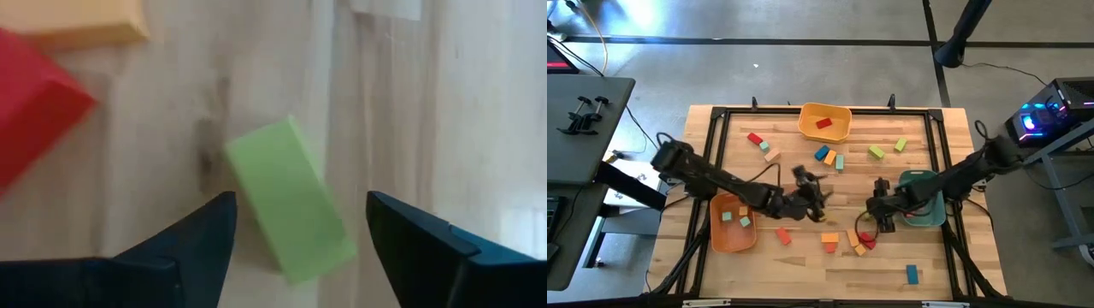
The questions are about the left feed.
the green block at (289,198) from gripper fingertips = 0.007 m
